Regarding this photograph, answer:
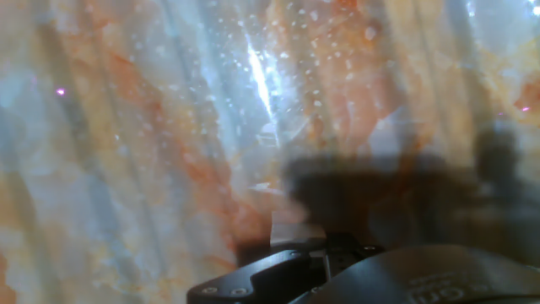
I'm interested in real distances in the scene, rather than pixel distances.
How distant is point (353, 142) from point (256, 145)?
0.057 metres

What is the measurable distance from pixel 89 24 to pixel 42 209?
111mm

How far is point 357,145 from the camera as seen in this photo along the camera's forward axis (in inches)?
8.78

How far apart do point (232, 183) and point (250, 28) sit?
90mm

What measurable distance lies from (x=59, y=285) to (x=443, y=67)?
258 millimetres

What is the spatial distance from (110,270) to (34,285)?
47 millimetres

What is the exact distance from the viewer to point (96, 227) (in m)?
0.226

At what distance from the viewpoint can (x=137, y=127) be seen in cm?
22.2

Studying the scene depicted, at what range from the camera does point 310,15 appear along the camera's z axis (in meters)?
0.217

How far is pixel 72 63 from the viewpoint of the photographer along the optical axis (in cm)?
21.9

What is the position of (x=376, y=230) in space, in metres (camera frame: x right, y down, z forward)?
(0.060, 0.046, 0.227)

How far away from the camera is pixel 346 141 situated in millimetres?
223

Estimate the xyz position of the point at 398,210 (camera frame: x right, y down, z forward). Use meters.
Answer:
(0.073, 0.034, 0.226)

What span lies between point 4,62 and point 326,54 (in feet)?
0.605

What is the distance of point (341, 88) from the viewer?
22.0 centimetres

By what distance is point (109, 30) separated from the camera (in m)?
0.217

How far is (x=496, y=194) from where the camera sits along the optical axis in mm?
225

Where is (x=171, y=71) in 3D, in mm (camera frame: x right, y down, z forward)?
(-60, -47, 220)
